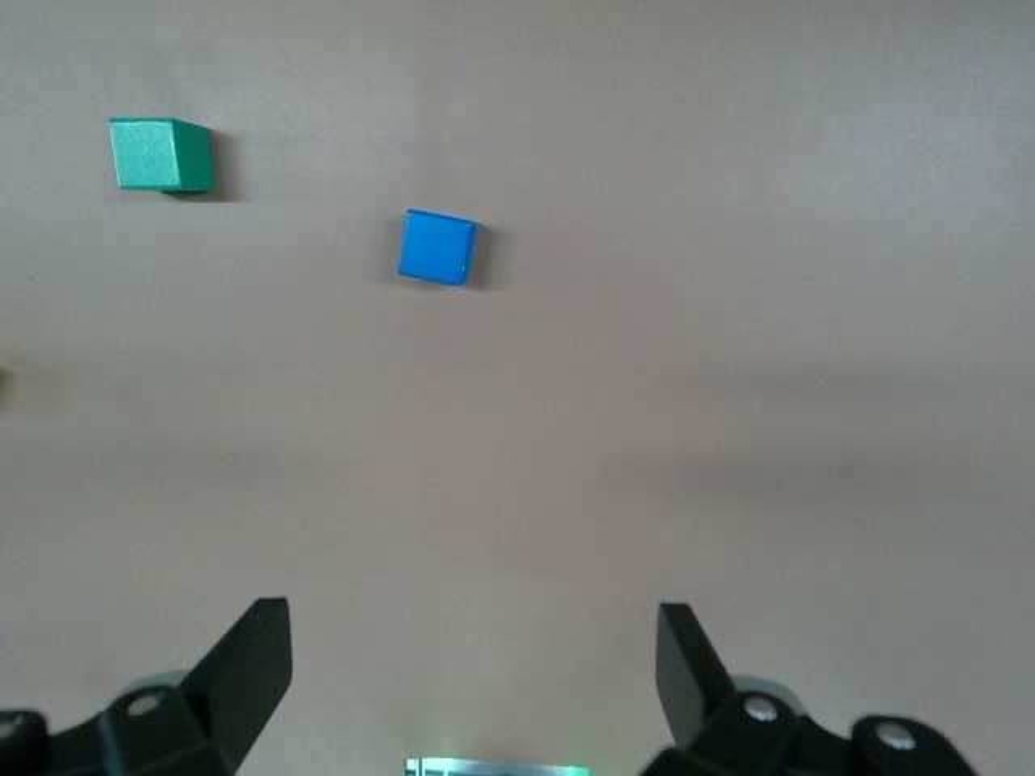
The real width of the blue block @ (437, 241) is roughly 5 centimeters.
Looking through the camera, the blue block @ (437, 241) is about 47 centimeters away.
